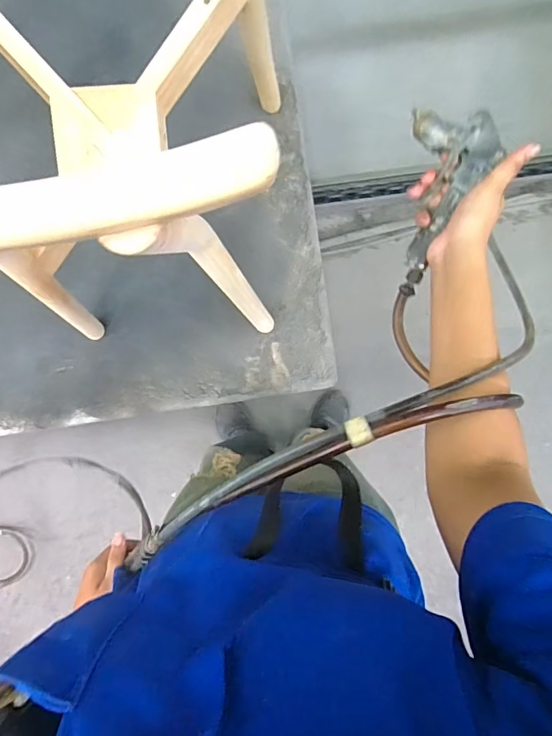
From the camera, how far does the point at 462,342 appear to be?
0.425 meters

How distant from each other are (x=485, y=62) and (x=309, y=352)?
40.56 inches

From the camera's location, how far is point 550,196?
125.9 cm

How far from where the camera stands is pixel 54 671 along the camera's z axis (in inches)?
8.96

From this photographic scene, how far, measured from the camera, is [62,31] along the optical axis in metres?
0.987

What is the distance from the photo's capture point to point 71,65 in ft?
3.309

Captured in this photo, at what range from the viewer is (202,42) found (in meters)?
0.583

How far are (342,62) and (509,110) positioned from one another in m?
0.499

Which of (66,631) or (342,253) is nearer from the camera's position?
(66,631)

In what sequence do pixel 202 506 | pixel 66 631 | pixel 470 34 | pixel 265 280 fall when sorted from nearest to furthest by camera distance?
pixel 66 631, pixel 202 506, pixel 265 280, pixel 470 34

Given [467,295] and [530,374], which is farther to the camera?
[530,374]

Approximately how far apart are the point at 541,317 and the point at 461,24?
0.843 metres

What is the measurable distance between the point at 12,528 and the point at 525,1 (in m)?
2.050

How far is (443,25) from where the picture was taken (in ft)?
4.201

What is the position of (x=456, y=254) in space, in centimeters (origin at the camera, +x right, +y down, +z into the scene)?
(17.6, -11.1, 45.0)

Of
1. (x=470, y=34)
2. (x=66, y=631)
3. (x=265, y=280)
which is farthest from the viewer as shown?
(x=470, y=34)

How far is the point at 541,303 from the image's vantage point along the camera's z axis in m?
1.300

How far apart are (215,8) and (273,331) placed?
55.1cm

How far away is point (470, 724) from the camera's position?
0.574 ft

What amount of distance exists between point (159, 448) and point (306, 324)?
0.673 meters

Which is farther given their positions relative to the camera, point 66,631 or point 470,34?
point 470,34

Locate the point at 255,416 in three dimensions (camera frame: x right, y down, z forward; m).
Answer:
(-0.057, 0.140, 1.315)

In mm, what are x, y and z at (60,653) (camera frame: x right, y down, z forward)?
(-112, 149, 240)
